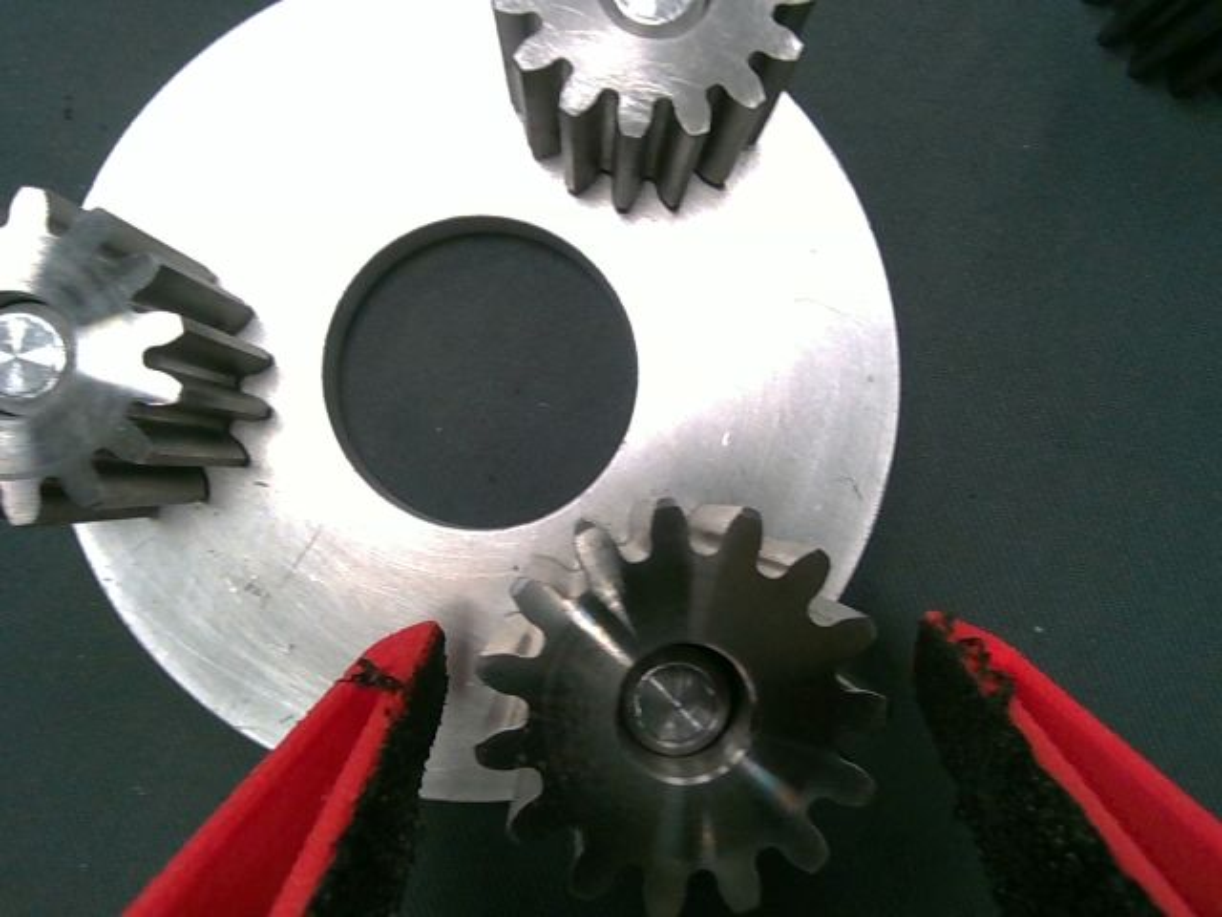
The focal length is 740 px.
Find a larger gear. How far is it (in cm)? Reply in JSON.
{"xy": [690, 711], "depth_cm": 8.8}
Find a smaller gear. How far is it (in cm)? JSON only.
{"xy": [125, 363], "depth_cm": 9.1}
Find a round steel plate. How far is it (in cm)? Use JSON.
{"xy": [333, 128], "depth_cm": 11.9}
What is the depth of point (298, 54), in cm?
11.9
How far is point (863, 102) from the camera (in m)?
0.132
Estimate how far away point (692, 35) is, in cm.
9.5
